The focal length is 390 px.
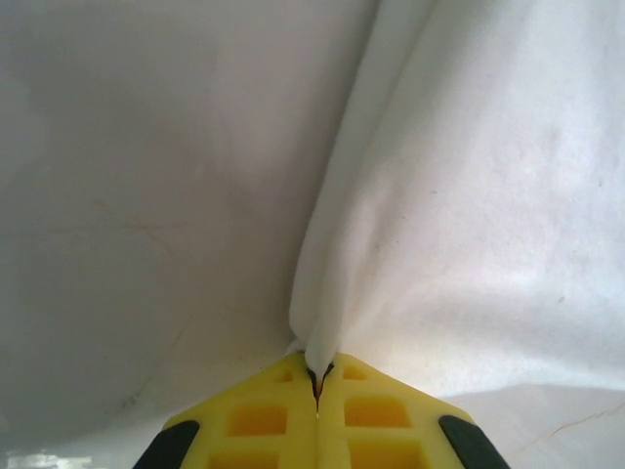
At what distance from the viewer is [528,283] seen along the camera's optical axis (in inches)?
5.07

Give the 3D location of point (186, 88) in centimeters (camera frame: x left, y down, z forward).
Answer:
(2.3, -2.6, 6.8)

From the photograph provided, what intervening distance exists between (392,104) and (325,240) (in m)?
0.036

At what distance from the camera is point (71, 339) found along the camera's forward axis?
7.5 centimetres

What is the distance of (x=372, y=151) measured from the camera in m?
0.092

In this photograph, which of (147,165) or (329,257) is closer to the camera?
(147,165)

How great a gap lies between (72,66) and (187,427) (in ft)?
0.198

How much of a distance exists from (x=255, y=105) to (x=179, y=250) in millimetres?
32

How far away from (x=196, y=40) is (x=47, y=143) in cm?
3.0

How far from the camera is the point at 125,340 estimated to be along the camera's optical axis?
3.11 inches

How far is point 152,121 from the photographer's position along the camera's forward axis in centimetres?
6.8

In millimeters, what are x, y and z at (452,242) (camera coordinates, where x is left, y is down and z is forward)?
(-40, 3, 111)

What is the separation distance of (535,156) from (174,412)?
0.121m

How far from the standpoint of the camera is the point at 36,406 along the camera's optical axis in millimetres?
77

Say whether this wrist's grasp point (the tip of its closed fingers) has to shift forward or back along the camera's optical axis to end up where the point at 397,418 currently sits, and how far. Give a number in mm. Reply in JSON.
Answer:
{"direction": "back", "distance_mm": 23}

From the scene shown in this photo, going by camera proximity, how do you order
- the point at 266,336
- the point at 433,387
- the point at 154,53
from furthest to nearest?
the point at 433,387
the point at 266,336
the point at 154,53

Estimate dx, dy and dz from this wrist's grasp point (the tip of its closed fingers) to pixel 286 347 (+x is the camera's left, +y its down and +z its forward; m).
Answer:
(0.008, -0.006, 0.003)

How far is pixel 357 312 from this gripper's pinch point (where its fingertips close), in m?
0.020

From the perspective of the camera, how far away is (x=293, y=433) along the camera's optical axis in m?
0.059

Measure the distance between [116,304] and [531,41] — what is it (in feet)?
0.390

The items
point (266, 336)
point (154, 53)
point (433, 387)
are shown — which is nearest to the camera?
point (154, 53)

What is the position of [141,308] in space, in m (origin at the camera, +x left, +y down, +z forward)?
(0.035, 0.015, 0.078)

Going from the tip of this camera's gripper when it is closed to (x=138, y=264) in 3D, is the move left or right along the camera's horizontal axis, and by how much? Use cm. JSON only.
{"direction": "left", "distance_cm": 3.6}

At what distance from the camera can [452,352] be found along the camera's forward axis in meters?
0.124

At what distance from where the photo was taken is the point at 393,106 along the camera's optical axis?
9.1cm

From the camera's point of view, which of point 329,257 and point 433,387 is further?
point 433,387

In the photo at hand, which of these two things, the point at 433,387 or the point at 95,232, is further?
the point at 433,387
